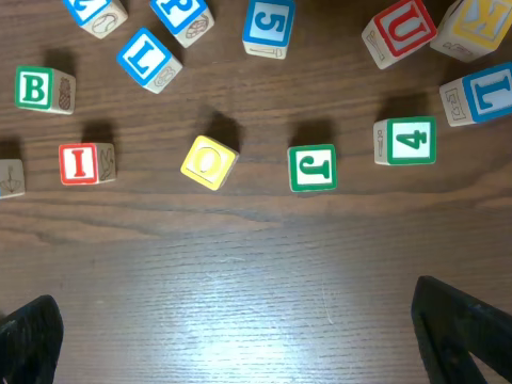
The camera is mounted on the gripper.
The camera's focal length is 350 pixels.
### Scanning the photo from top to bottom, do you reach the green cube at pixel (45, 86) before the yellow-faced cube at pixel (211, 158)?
yes

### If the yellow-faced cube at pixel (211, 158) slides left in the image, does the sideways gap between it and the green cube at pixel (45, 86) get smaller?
yes

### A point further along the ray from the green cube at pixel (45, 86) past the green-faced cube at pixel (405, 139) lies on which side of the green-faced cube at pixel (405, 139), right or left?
right

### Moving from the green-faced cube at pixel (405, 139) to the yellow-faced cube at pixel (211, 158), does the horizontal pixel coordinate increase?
no

